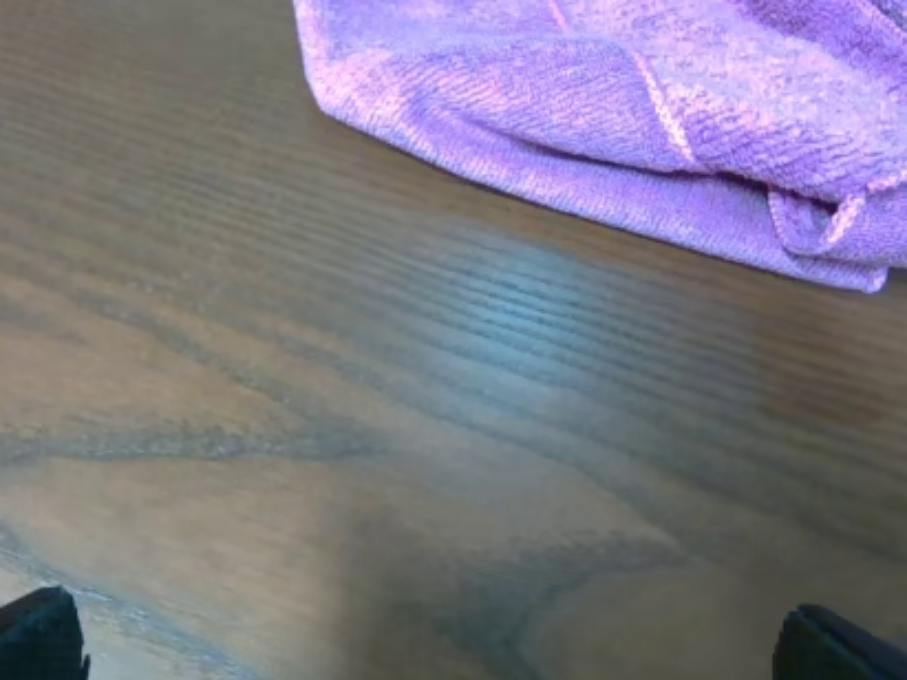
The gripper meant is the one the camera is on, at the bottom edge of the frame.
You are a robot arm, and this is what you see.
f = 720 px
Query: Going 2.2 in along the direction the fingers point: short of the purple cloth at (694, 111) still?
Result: Yes
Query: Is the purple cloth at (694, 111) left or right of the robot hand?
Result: Right
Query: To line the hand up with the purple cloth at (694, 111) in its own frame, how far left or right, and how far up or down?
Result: Right: 2.8 in and up: 2.4 in
